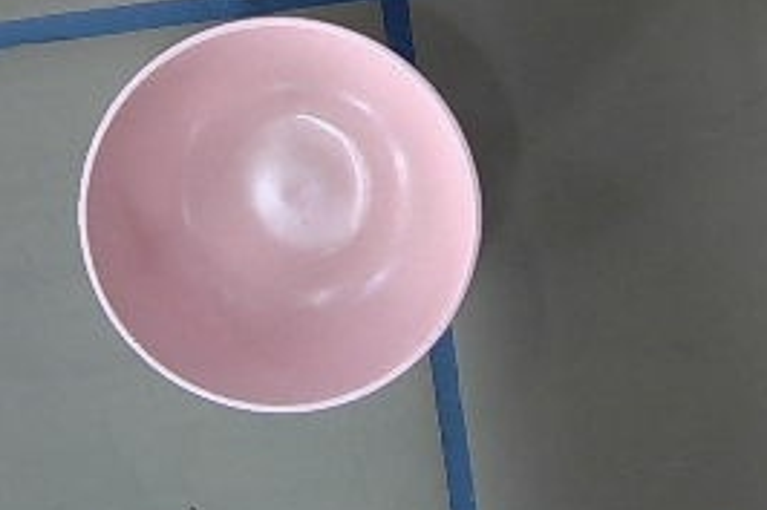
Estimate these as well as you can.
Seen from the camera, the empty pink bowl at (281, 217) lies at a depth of 495 millimeters.
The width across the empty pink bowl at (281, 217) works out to 135 millimeters.
